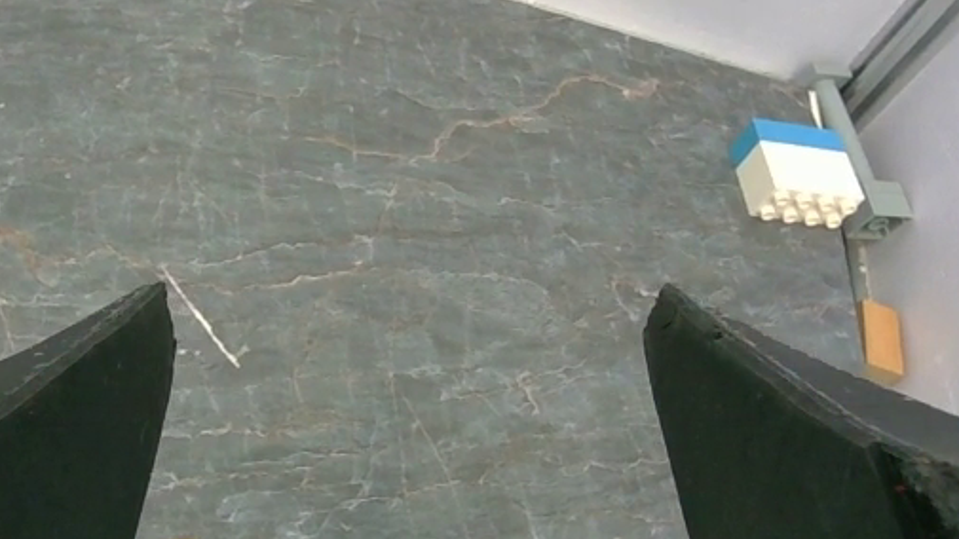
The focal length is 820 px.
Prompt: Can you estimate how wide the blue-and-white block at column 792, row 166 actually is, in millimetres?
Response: Approx. 73 mm.

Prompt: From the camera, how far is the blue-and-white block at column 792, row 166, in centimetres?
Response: Approx. 51.8 cm.

